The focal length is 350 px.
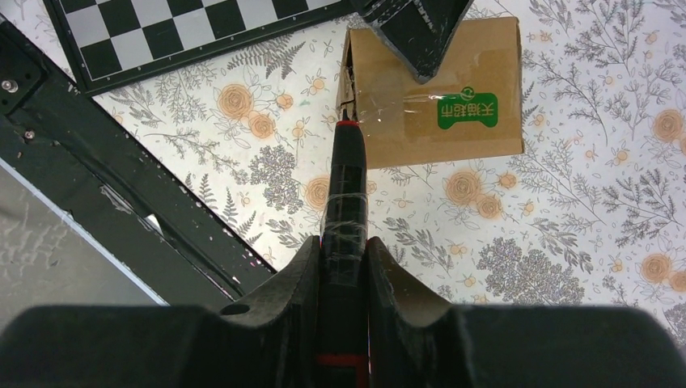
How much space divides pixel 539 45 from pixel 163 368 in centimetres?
49.2

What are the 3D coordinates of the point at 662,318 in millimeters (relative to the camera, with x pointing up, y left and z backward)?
(-161, -421, -460)

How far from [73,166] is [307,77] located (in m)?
0.293

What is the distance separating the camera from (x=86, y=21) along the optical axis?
371 millimetres

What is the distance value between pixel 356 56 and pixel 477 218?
0.282m

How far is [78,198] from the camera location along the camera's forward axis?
0.411 m

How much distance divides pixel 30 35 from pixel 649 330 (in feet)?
1.836

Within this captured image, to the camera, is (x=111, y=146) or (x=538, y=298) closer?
(x=111, y=146)

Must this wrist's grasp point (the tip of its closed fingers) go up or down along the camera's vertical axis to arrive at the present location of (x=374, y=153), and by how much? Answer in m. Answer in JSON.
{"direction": "up", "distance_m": 0.049}

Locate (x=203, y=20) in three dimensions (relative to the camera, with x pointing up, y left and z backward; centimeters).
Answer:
(19.2, 15.4, -37.5)

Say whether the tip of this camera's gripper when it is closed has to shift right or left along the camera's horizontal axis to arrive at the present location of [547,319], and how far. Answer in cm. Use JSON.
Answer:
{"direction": "right", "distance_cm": 2.0}

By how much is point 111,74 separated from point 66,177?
13.5cm

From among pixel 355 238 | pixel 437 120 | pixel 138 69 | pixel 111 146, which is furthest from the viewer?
pixel 111 146

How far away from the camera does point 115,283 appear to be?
42.7 centimetres

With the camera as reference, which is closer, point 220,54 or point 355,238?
point 355,238

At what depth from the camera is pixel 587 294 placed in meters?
0.453

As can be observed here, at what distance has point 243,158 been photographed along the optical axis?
1.363 feet

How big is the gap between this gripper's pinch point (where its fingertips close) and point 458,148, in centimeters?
13.2

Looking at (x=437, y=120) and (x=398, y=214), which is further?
(x=398, y=214)

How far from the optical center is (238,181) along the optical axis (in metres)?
0.419

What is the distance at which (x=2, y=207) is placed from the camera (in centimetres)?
41.0

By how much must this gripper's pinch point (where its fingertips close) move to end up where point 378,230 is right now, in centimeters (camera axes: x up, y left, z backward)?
(-2.2, -4.0, -28.3)

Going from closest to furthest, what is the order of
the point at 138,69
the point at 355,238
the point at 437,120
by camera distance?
1. the point at 355,238
2. the point at 437,120
3. the point at 138,69

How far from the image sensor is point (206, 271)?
1.413ft

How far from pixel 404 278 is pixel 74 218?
467 mm

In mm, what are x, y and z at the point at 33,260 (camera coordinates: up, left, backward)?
(-76, 378, -418)

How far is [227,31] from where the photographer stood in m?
0.377
